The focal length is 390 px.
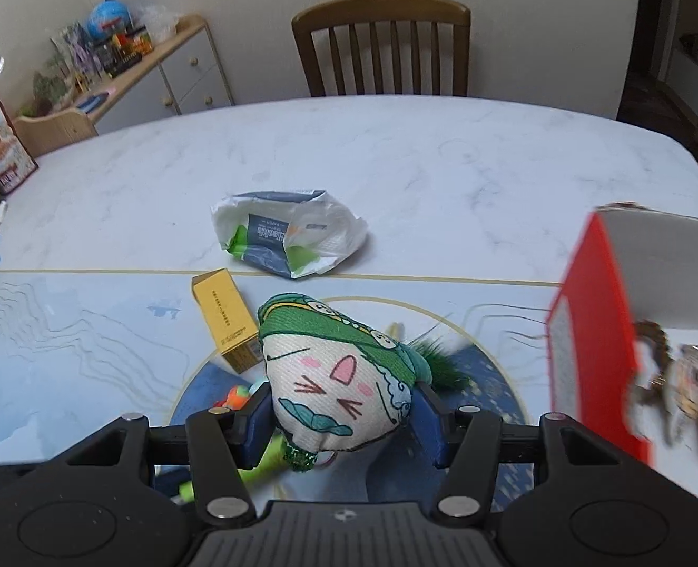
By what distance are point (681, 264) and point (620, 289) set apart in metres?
0.10

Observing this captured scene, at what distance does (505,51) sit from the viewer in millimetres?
941

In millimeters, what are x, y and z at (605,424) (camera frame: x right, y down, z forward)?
(115, 62, 141)

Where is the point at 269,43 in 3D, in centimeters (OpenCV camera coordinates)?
(-23.5, -72.5, 101.3)

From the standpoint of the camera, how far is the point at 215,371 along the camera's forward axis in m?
0.27

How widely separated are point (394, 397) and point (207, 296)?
188 millimetres

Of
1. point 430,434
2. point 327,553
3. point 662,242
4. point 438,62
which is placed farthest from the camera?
point 438,62

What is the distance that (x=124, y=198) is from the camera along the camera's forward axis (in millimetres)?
436

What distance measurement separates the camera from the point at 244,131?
47.6 centimetres

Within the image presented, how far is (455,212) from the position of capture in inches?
13.22

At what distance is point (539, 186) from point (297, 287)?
0.25 meters

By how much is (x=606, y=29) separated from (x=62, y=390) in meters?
1.41

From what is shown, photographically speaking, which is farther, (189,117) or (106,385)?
(189,117)

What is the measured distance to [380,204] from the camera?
13.93 inches

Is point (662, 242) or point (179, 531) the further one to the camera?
point (662, 242)

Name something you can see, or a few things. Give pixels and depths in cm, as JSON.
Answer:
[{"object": "cat-face pouch", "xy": [335, 373], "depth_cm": 12.6}, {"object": "open red box", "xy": [596, 336], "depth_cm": 16.6}, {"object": "chair", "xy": [383, 9], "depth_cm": 81.5}]

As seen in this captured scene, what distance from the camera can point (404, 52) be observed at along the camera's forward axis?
93.4cm

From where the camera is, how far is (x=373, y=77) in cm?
99.1
